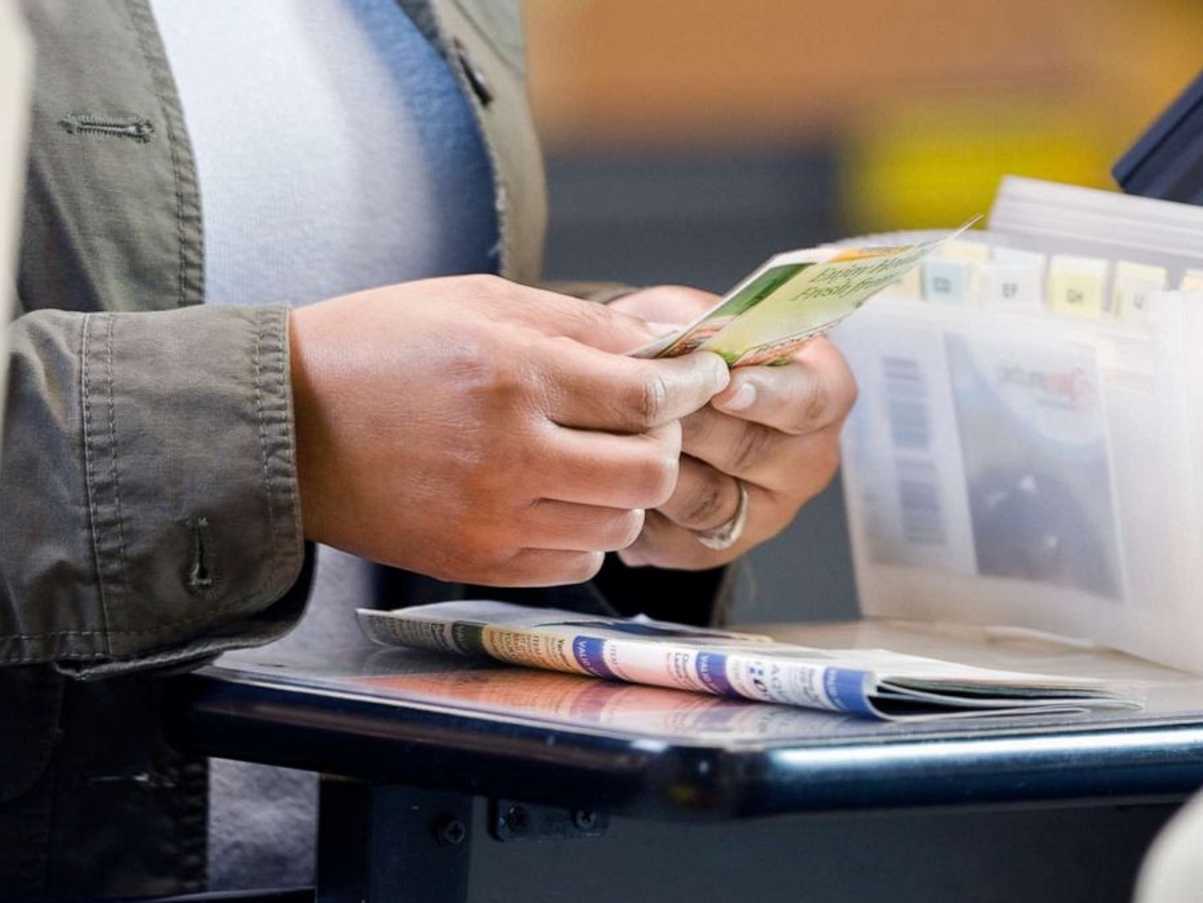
| lens-to-plastic accordion file folder distance | 125 cm |
| measured depth of the folded newspaper @ (729, 660) | 107 cm |
| farther one between point (160, 555) and point (228, 187) | point (228, 187) |
| viewer distance to the jacket sleeve @ (146, 490) | 119 cm |
| range the plastic accordion file folder @ (1135, 422) to the jacket sleeve @ (146, 490) | 36 cm |
| dist the folded newspaper @ (729, 660) to point (1016, 846) | 17 cm |
| distance from camera to point (1016, 846) | 119 cm |
